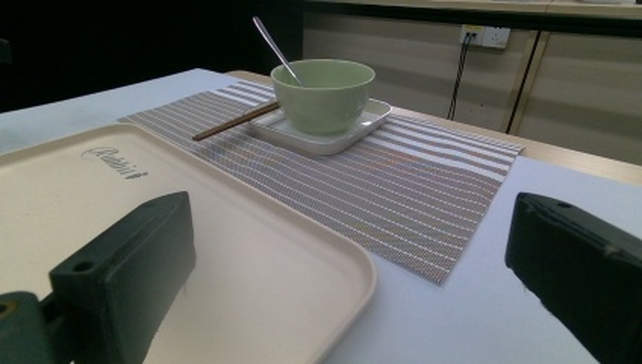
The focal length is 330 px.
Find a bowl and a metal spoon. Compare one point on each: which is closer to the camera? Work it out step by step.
Bowl: at (324, 103), depth ≈ 34.1 cm
Metal spoon: at (279, 53), depth ≈ 42.0 cm
Depths: 34.1 < 42.0
Answer: bowl
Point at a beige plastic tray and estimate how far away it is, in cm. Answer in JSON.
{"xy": [282, 284], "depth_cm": 20.6}
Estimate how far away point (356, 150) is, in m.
0.362
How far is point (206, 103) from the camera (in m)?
0.494
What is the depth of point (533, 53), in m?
1.232
